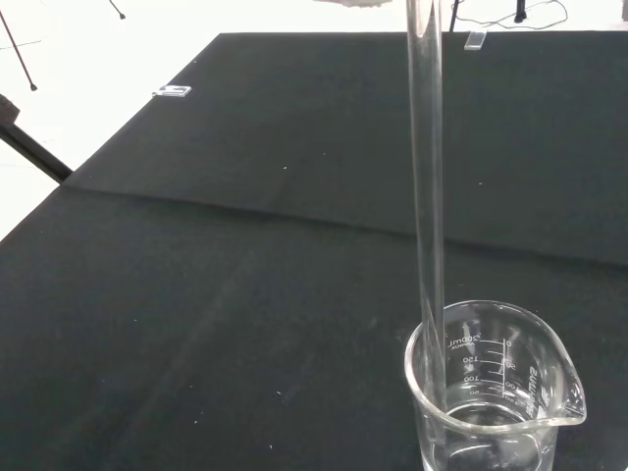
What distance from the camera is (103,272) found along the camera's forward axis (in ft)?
1.649

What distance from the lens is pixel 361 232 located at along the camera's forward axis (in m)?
0.482

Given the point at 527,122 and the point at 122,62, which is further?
the point at 122,62

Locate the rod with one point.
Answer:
(424, 177)

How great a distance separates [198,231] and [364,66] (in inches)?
11.68

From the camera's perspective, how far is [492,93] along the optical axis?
1.953ft

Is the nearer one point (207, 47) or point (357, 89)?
point (357, 89)

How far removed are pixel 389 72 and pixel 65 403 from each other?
1.518 ft

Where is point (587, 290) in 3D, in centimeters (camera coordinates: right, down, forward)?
(17.9, 3.6, 40.0)

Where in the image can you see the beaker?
(491, 393)

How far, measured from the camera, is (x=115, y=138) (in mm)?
663

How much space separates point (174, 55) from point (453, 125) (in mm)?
2381

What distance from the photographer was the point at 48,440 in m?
0.391

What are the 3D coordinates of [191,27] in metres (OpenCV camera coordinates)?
(-0.600, -1.002, 2.896)

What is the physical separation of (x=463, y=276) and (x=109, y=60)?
8.970 ft

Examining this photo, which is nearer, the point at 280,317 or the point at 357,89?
the point at 280,317

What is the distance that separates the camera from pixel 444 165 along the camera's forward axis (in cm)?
52.5

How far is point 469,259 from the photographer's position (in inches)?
17.29

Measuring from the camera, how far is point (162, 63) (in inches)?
105.16
